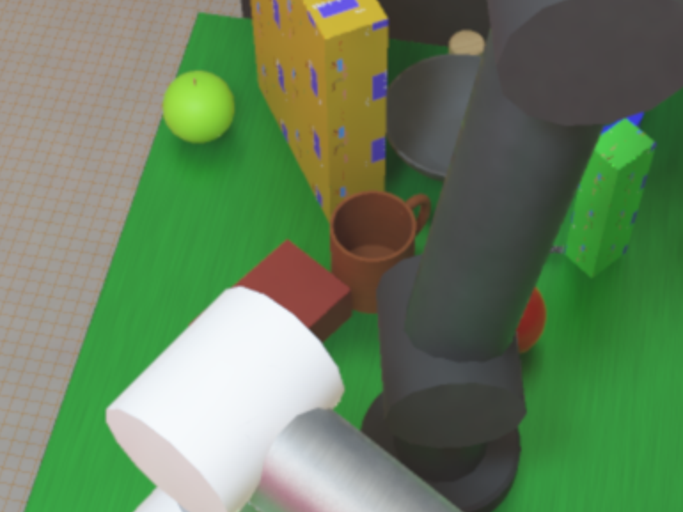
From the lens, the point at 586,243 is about 1.3 m away.
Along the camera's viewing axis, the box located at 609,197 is 1.3 m out.
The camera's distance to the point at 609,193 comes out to 1.3 m.
